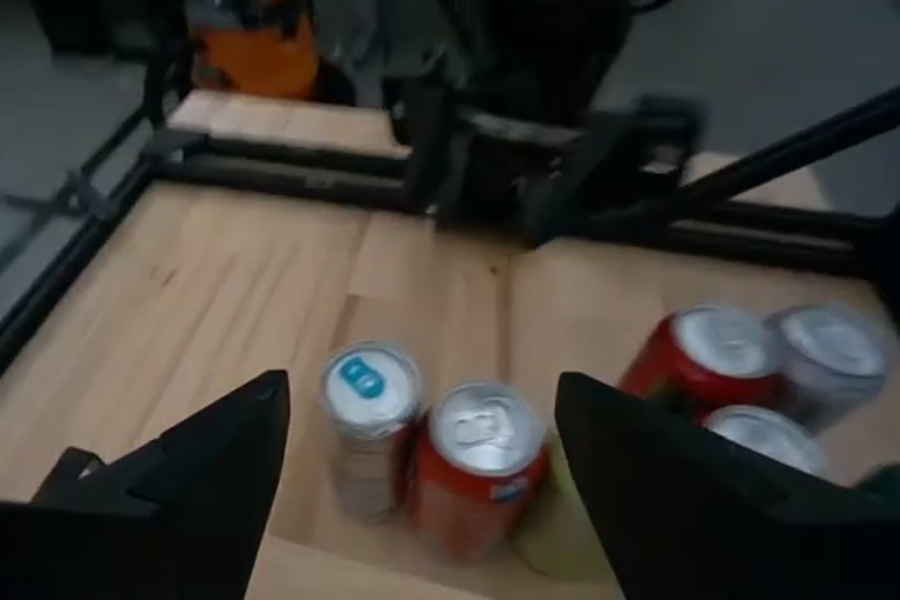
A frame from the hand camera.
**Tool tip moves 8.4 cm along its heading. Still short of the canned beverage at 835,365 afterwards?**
Yes

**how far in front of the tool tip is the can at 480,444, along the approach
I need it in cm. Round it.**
12 cm

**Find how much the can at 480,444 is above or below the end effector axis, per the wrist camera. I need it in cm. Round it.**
9 cm down

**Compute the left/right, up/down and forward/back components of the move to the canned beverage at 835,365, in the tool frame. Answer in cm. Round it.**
24 cm to the right, 8 cm down and 17 cm forward

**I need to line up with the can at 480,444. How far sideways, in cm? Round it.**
4 cm to the right

